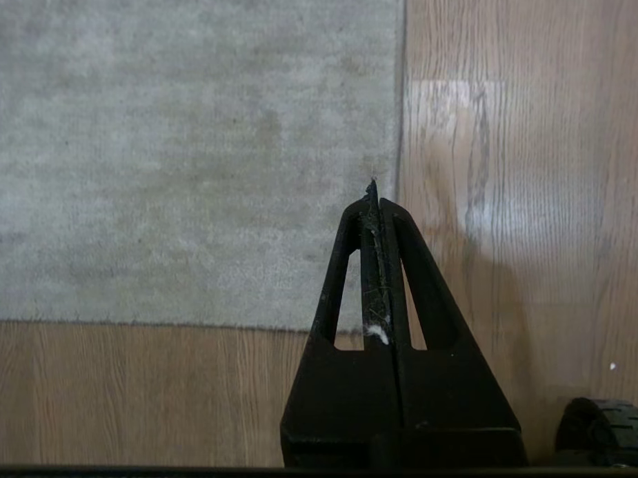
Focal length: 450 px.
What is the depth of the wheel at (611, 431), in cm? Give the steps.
Actual size ≈ 5.8 cm
Edges: (611, 449), (613, 400)
Apparent size = sqrt((613 - 611)^2 + (449 - 400)^2) = 49 px
Depth = focal length * actual size / apparent size = 450 * 5.8 / 49 = 53.3 cm
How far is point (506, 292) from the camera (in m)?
0.604
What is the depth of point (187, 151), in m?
0.590
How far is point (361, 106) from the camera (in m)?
0.583
